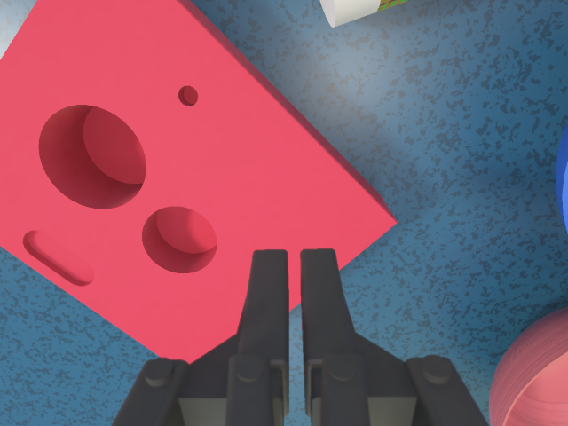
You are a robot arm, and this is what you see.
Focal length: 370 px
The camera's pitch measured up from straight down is 23°.
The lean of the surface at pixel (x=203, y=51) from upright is 90°.
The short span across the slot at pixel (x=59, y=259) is 0.6in.
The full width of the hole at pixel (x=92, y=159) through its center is 1.7in.
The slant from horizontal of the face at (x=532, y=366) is 88°.
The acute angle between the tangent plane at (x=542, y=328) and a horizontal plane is 64°.
